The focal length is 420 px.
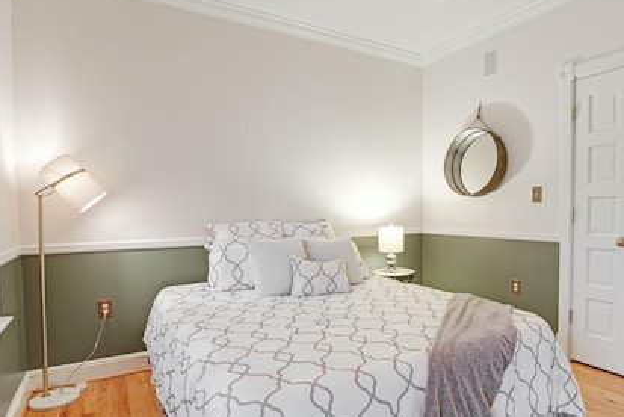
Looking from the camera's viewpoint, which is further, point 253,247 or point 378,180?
point 378,180

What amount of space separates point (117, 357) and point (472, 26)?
3775 mm

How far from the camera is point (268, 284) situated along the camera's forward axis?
260 centimetres

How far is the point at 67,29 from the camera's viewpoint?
2938mm

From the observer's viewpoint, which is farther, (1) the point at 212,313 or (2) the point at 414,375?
(1) the point at 212,313

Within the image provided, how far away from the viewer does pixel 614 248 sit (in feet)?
8.49

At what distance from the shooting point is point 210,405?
1309 mm

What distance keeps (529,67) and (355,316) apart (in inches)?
96.7

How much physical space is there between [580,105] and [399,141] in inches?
66.2

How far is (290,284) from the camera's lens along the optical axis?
103 inches

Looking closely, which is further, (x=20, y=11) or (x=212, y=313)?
(x=20, y=11)

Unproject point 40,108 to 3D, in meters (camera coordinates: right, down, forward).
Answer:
(-1.66, -0.61, 2.86)

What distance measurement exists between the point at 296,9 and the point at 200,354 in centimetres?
275

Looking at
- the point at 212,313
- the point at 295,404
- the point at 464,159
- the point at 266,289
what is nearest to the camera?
the point at 295,404

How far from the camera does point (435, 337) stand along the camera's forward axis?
1650mm

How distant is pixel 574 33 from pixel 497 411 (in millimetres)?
2649

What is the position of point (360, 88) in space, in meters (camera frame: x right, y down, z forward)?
(0.47, -1.11, 3.94)

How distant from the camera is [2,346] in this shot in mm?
2254

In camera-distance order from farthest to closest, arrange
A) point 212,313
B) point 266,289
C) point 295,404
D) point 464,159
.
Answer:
point 464,159 → point 266,289 → point 212,313 → point 295,404

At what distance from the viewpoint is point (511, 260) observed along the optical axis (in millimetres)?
3277

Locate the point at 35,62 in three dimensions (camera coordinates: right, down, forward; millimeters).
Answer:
(-1678, -890, 2855)

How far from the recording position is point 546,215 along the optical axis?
9.88 feet

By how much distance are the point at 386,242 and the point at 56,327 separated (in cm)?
248
